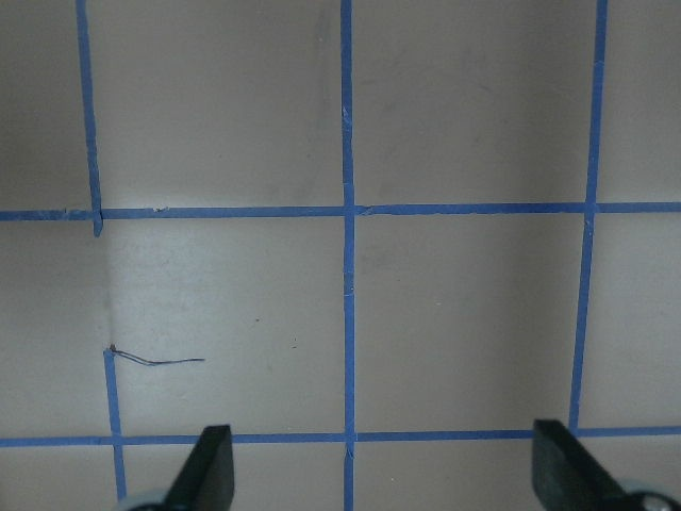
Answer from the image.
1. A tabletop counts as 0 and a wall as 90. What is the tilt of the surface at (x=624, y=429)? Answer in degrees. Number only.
0
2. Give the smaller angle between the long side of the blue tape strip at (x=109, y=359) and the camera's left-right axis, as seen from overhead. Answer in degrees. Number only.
89
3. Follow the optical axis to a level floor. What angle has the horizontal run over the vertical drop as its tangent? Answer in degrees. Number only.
10
